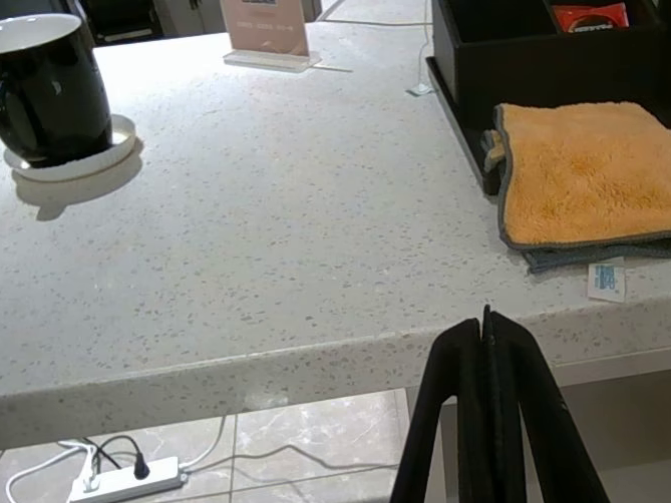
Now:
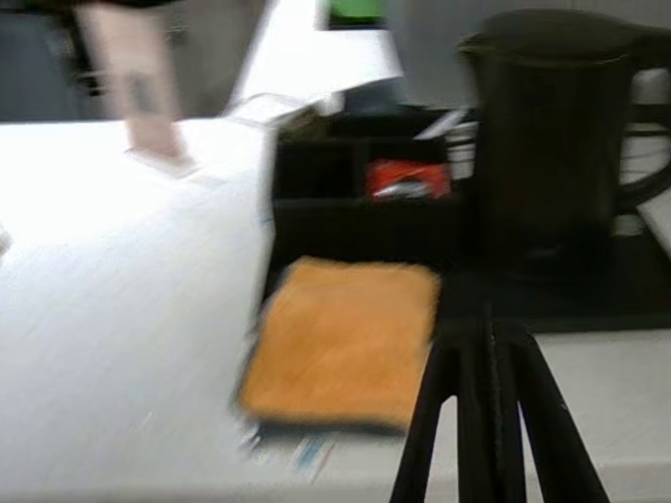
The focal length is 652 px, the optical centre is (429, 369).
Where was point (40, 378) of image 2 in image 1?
[252, 245]
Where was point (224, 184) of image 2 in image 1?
[351, 72]
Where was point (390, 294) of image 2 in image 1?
[626, 120]
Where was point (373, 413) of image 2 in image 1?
[660, 230]
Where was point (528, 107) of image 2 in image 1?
out of view
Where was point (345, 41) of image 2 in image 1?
out of view
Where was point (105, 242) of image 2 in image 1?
[255, 126]
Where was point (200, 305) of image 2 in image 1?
[394, 166]
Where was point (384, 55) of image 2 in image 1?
out of view
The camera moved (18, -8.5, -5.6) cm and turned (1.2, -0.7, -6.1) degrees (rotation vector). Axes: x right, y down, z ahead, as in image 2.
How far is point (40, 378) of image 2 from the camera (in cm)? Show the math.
In image 1: (252, 245)
Lens distortion: small
With the camera's turn undone = (252, 245) rotated by (-1.2, 0.7, 6.1) degrees = (275, 242)
Parallax in x = 275 − 40 = 235 px
Pixels from centre = 275 − 429 = -154 px
Depth = (focal length × move right − pixels from centre × move ahead) ÷ parallax = (652 × 18 − (-154) × (-5.6)) ÷ 235 = (11736 − 862.4) ÷ 235 = 10873.6 ÷ 235 = 46.3 cm
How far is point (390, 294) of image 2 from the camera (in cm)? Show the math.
In image 1: (626, 120)
Lens distortion: small
With the camera's turn undone = (626, 120) rotated by (-1.2, 0.7, 6.1) degrees = (658, 157)
Parallax in x = 658 − 390 = 268 px
Pixels from centre = 658 − 429 = 229 px
Depth = (focal length × move right − pixels from centre × move ahead) ÷ parallax = (652 × 18 − 229 × (-5.6)) ÷ 268 = (11736 − (-1282.4)) ÷ 268 = 13018.4 ÷ 268 = 48.6 cm
